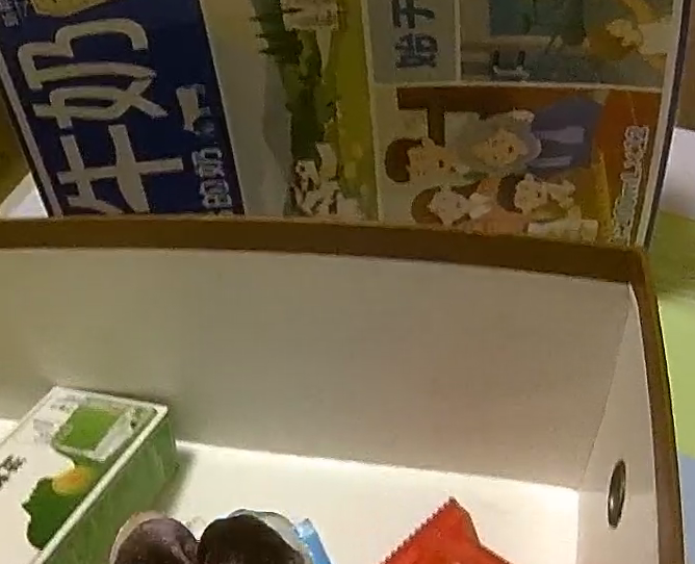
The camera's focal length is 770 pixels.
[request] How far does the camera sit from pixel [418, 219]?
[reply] Depth: 0.343 metres.
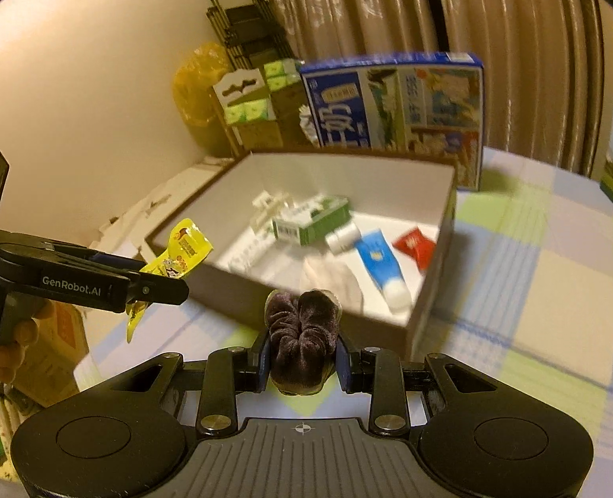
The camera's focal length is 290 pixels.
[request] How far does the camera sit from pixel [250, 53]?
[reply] Depth: 1.562 metres.
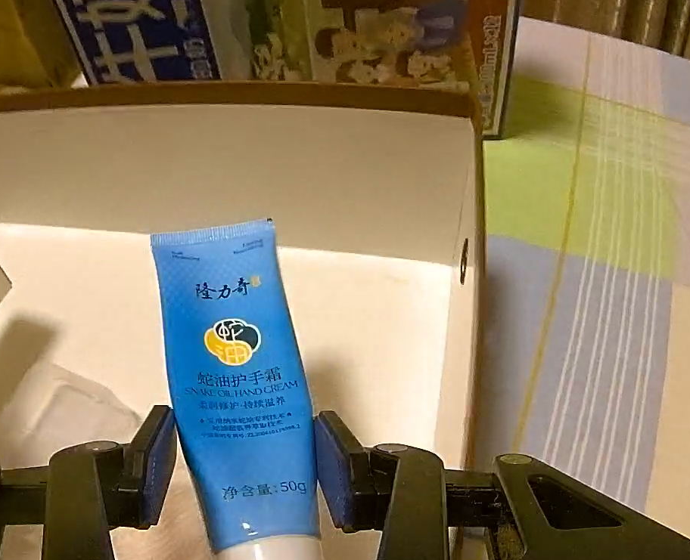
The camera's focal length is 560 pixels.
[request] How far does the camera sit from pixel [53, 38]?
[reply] Depth: 0.973 metres.
